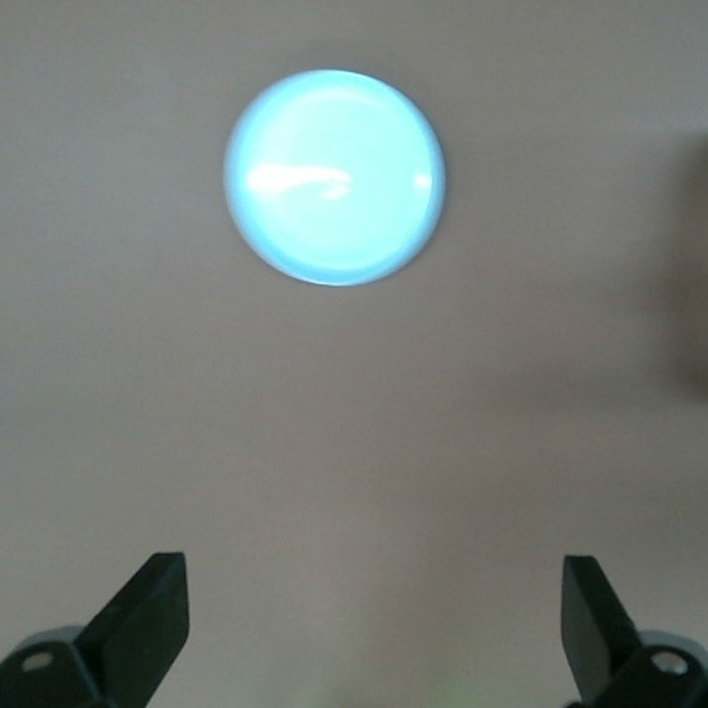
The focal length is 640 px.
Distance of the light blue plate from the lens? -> roughly 575 millimetres
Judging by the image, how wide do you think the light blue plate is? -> roughly 196 millimetres
